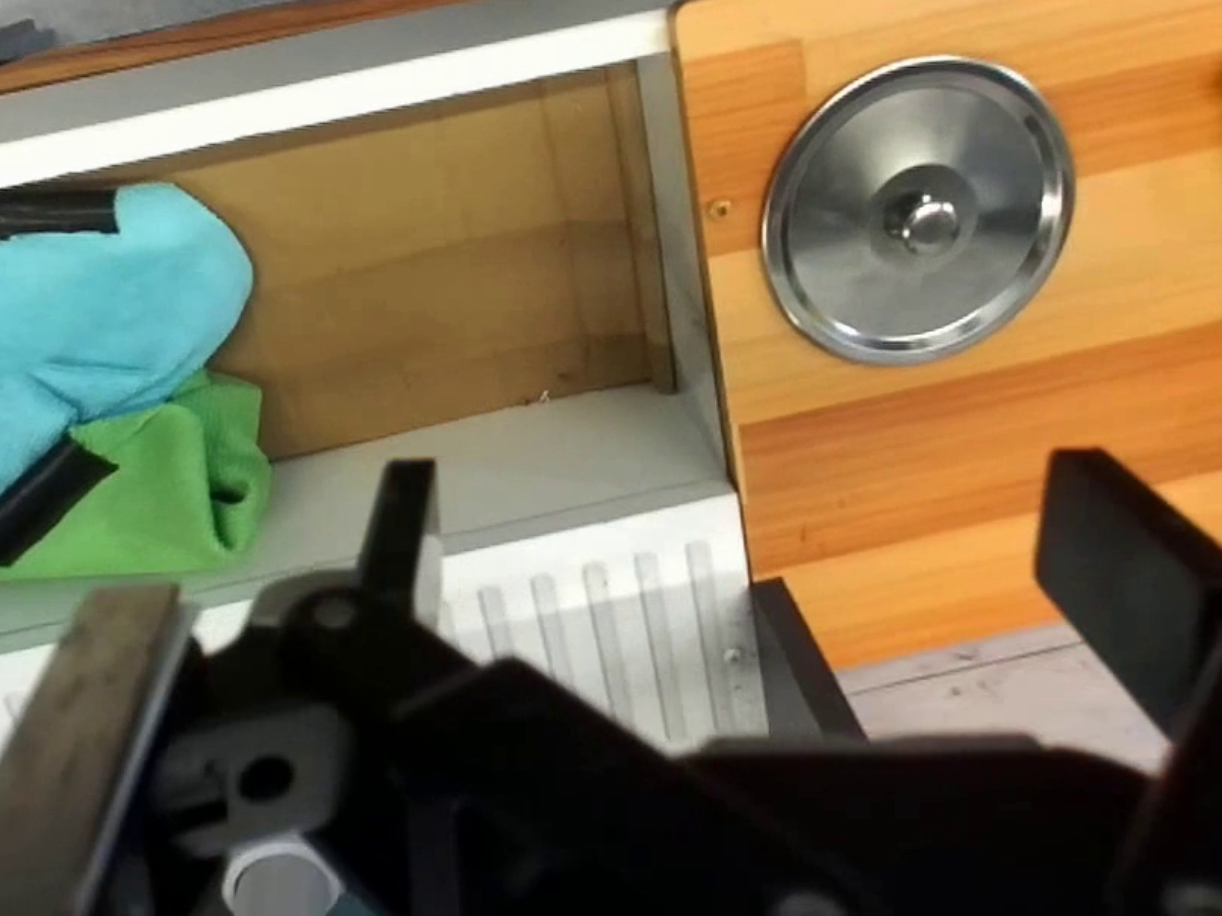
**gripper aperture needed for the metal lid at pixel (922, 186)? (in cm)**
9.9cm

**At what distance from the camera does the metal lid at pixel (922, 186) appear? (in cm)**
34.1cm

